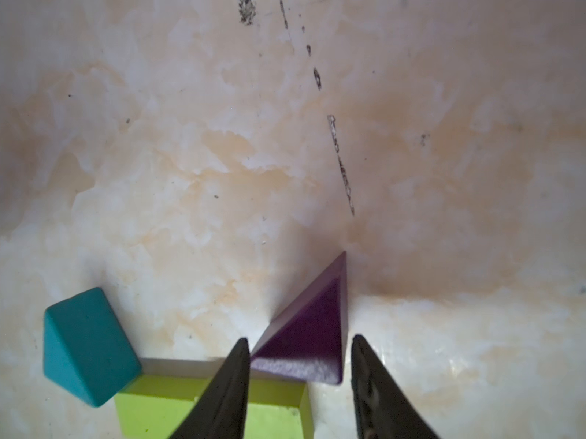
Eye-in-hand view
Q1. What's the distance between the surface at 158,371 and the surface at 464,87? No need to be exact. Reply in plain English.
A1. Taking depth into account, the surface at 158,371 and the surface at 464,87 are 0.21 m apart.

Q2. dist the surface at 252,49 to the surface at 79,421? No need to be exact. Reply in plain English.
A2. The real-world distance between the surface at 252,49 and the surface at 79,421 is approximately 0.27 m.

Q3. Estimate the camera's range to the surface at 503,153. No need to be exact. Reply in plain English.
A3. The surface at 503,153 has a depth from the camera of 0.09 m.

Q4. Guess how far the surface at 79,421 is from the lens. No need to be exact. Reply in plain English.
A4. The z-distance from the camera to the surface at 79,421 is 0.19 m.

